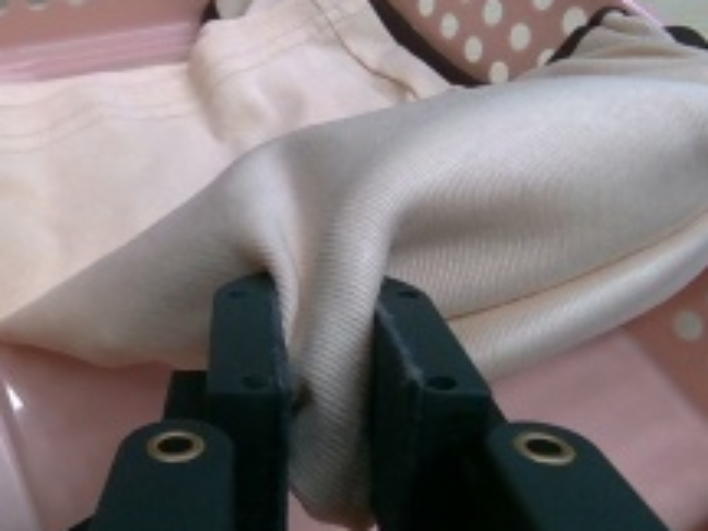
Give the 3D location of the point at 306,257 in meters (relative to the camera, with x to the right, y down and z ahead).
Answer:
(-0.007, -0.001, 0.106)

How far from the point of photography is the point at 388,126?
4.86 inches

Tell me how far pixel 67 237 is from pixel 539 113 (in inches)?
5.87

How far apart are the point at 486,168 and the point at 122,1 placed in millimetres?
219

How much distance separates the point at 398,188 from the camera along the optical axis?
105mm

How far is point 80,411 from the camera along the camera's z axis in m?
0.18

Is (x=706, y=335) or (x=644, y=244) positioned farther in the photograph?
(x=706, y=335)

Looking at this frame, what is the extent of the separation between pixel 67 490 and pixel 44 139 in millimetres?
122

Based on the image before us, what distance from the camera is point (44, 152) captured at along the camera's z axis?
0.746 feet

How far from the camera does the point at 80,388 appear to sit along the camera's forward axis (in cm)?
18.5

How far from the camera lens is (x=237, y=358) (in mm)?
81

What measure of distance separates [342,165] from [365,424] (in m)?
0.04

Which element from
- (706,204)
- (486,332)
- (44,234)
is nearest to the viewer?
(486,332)

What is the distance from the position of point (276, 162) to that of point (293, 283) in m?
0.03

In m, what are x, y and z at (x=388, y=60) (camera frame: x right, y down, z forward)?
(0.012, -0.079, 0.280)

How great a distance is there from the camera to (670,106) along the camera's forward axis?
0.428ft

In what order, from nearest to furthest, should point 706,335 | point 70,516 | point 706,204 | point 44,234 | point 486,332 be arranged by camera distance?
1. point 486,332
2. point 706,204
3. point 70,516
4. point 44,234
5. point 706,335

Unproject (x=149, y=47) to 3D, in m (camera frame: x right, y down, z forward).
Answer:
(-0.084, -0.089, 0.284)

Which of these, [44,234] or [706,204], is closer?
[706,204]

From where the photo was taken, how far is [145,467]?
6.4 cm

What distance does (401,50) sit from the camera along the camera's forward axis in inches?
11.18

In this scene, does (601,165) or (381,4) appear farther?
(381,4)

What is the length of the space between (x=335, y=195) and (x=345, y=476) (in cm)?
4.3
